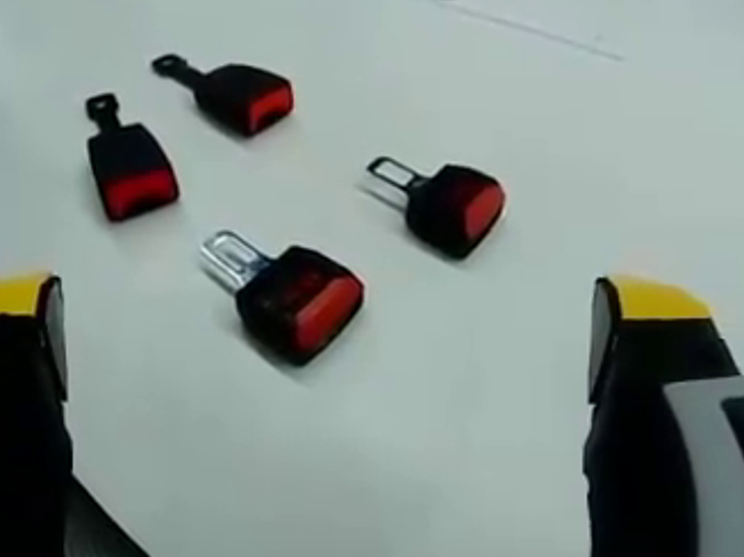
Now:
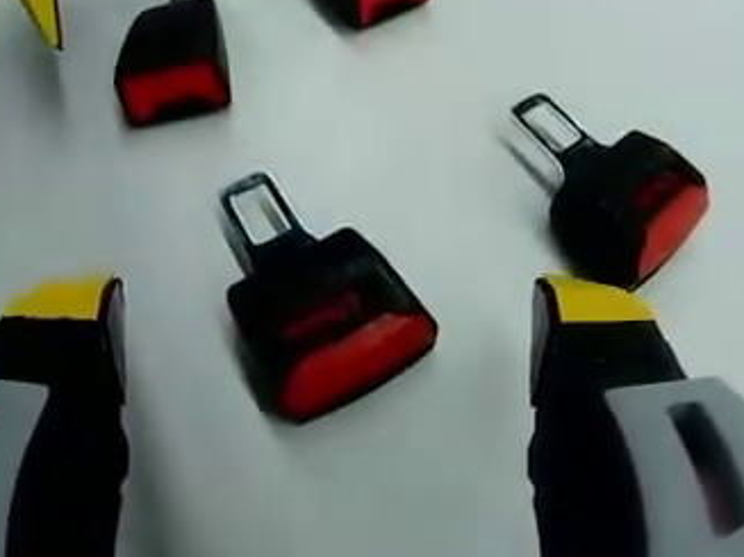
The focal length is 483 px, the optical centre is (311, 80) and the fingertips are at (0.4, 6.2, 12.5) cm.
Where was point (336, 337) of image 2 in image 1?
[308, 295]
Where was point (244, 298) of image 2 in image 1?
[244, 297]
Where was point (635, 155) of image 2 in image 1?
[450, 178]
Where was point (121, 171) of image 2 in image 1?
[118, 250]
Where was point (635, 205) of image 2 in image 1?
[454, 202]
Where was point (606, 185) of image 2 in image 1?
[433, 195]
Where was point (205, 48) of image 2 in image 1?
[157, 158]
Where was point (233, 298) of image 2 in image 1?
[239, 299]
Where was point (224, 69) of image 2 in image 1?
[172, 172]
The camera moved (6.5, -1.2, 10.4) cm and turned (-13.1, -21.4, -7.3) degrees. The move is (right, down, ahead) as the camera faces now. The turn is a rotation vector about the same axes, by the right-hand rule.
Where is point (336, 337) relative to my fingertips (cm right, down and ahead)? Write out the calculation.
Match in image 1: (308, 295)
Lens distortion: large, but it has little effect on this depth
With the camera's turn undone = (308, 295) rotated by (13.1, 21.4, 7.3) degrees = (469, 190)
Disparity in y = 190 − 337 = -147 px
Pixels from centre = 190 − 80 = 110 px
Depth = (focal length × move down − pixels from centre × move ahead) ÷ disparity = (483 × (-1.2) − 110 × 10.4) ÷ (-147) = (-579.6 − 1144) ÷ (-147) = -1723.6 ÷ (-147) = 11.7 cm
Right of the camera ≈ 0.7 cm
Down from the camera ≈ 7.0 cm
From the fingertips = (right, down, depth) − fingertips = (0.7, 7.0, 11.7) − (0.4, 6.2, 12.5) = (0.3, 0.8, -0.8) cm
Would the fingertips close on that exact spot? yes
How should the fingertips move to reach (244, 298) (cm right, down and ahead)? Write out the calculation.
Match in image 1: (244, 297)
Lens distortion: large, but it has little effect on this depth
With the camera's turn undone = (244, 297) rotated by (13.1, 21.4, 7.3) degrees = (407, 177)
Disparity in x = 407 − 244 = 163 px
Pixels from centre = 407 − 311 = 96 px
Depth = (focal length × move right − pixels from centre × move ahead) ÷ disparity = (483 × 6.5 − 96 × 10.4) ÷ 163 = (3139.5 − 998.4) ÷ 163 = 2141.1 ÷ 163 = 13.1 cm
Right of the camera ≈ -2.0 cm
Down from the camera ≈ 6.5 cm
From the fingertips = (right, down, depth) − fingertips = (-2.0, 6.5, 13.1) − (0.4, 6.2, 12.5) = (-2.4, 0.3, 0.6) cm
Would the fingertips close on that exact spot? maybe
